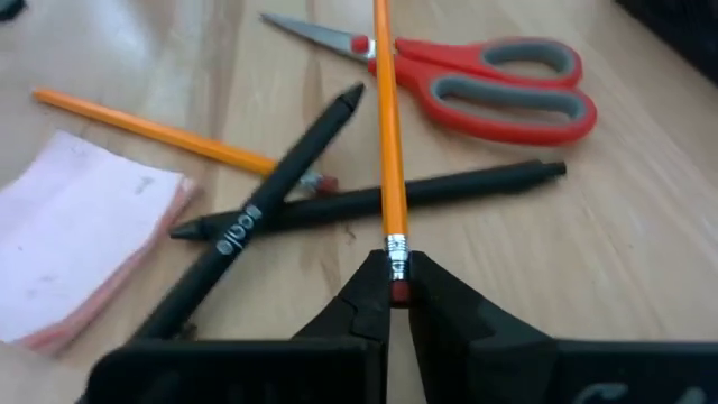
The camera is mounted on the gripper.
[request] So how far away from us is the wooden counter at 628,258 in this picture? Answer in inches.
[reply] 4.6
[request] So how far away from us is pixel 183,43 in this picture? Answer in inches.
[reply] 8.6
[request] So how far away from us is pixel 537,268 in this picture? Answer in inches.
[reply] 4.6
[request] So how far away from us is the slim orange pencil at 385,134 in this picture? Answer in inches.
[reply] 5.1
[request] So how far away from us is pixel 380,89 in this picture? Answer in inches.
[reply] 5.7
[request] So how far away from us is pixel 193,300 in this picture? Answer in inches.
[reply] 4.4
[request] How far is the slim orange pencil at 385,134 located from pixel 297,247? Answer in inches.
[reply] 2.0
[request] Taking 9.4 in as the threshold, is pixel 256,272 beyond it from the camera? (yes/no)
[reply] No.
